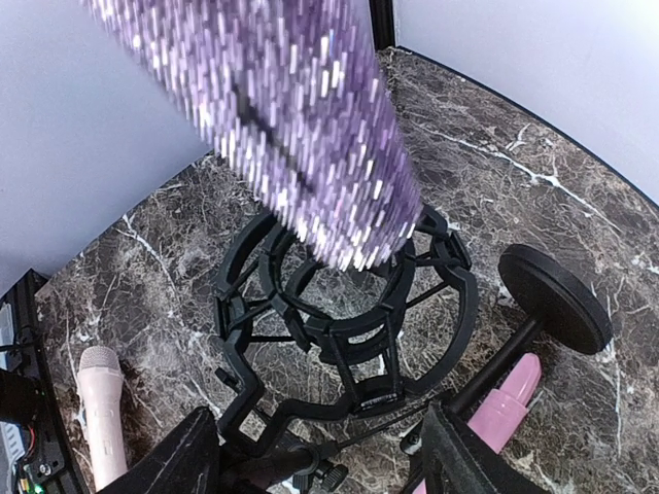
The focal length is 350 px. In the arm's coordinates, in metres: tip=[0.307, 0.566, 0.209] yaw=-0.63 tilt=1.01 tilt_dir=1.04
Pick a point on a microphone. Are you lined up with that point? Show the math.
Microphone: at (99, 376)
Where the gripper would land if lowered straight down: (324, 428)
Error right in the image ~ -0.236 m
Error up in the image ~ 0.036 m
Image right, in the arm's axes = (cos(yaw), sin(yaw)) = (cos(-0.63), sin(-0.63)) = (0.808, -0.589)
Image up, in the arm's axes = (-sin(yaw), cos(yaw)) = (0.589, 0.808)
Move = error right * image right + error up * image up = -0.236 * (0.808, -0.589) + 0.036 * (0.589, 0.808) = (-0.169, 0.168) m
New position = tip + move = (0.307, 0.566) + (-0.169, 0.168) = (0.138, 0.734) m
Length of the move = sqrt((-0.169)**2 + 0.168**2) = 0.238 m
Lined up (within 0.02 m)? 0.238 >= 0.02, so no
